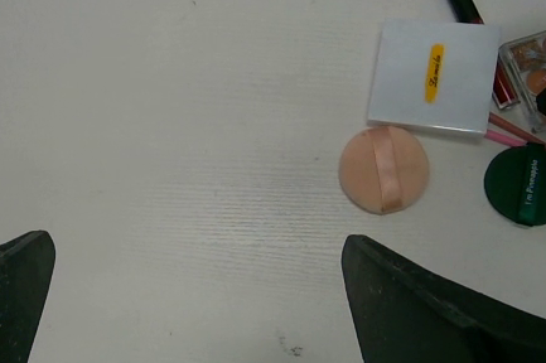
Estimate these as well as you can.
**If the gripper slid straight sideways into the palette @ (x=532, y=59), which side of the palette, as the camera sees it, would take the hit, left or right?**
left

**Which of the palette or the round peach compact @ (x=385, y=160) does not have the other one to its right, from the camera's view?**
the palette

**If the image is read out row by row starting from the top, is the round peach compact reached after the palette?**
yes

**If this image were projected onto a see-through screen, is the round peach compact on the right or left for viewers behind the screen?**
left

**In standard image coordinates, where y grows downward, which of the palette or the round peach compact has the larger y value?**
the round peach compact

